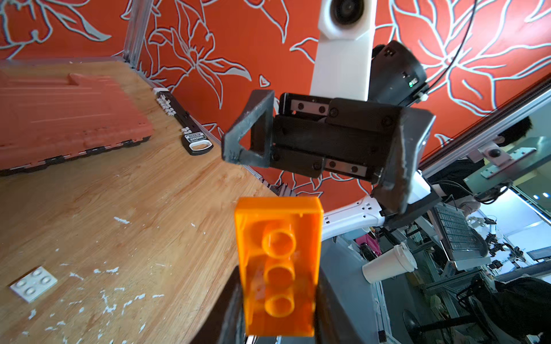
[request] What's the depth to the surface at x=198, y=160, in inches? Just the number.
[reply] 23.9
[request] Who's farther from the camera here, the surface at x=96, y=110 or the surface at x=318, y=207?
[reply] surface at x=96, y=110
[request] what is distance of the surface at x=499, y=175 to the camera
Give it in inches. Just the number.
[reply] 21.6
[request] Work out how far the surface at x=163, y=193 is from the surface at x=138, y=285. Give it in inches. Just the number.
[reply] 7.6
[request] In terms of distance from the camera, does the surface at x=138, y=285 exceed the surface at x=163, y=193?
[reply] no
[request] What's the distance from my viewpoint to the surface at x=319, y=144, in inches? Just the number.
[reply] 7.5
